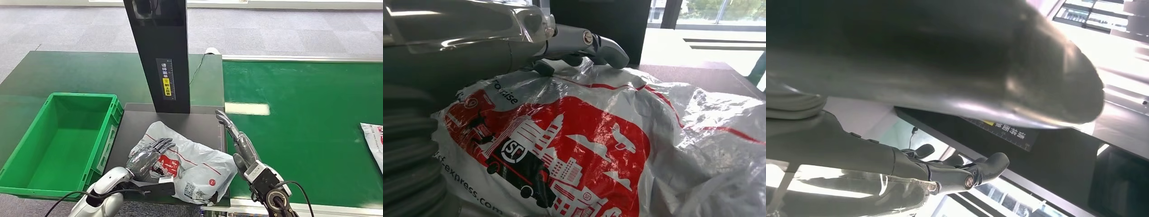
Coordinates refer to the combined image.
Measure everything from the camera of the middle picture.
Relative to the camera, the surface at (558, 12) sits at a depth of 0.306 m.
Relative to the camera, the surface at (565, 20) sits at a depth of 0.312 m.
